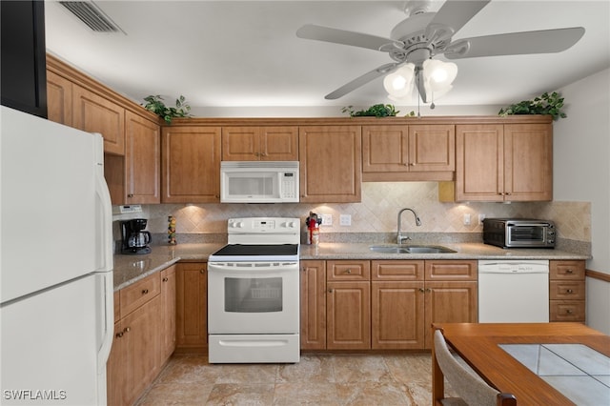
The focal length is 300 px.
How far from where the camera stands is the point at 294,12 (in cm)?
168

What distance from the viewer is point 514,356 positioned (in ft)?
3.93

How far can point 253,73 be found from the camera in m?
2.47

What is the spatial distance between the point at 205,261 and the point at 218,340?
67cm

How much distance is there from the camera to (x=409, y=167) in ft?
9.88

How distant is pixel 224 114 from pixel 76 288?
260 cm

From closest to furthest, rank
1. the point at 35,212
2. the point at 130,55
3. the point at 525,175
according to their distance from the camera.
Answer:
the point at 35,212 < the point at 130,55 < the point at 525,175

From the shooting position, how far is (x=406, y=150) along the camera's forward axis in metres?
3.01

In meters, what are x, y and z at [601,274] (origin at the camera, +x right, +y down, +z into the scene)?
(2.47, 0.59, 2.51)

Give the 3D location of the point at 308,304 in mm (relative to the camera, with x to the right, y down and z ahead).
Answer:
(30, 906, 2695)

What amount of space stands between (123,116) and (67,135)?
5.04 ft

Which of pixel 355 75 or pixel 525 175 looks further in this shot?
pixel 525 175

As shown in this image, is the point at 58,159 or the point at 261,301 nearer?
the point at 58,159

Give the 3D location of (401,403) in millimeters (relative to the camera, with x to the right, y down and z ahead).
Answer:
(670, 1389, 2090)

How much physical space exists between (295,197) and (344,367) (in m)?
1.55

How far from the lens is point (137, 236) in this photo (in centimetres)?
269

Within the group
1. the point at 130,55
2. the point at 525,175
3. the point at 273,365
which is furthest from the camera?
the point at 525,175

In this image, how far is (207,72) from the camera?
245cm

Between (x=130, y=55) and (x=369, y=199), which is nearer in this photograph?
(x=130, y=55)

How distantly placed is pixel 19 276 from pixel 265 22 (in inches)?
65.8

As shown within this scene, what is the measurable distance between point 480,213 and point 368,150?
58.0 inches

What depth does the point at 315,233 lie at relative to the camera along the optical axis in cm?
316

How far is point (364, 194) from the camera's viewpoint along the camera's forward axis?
3311mm
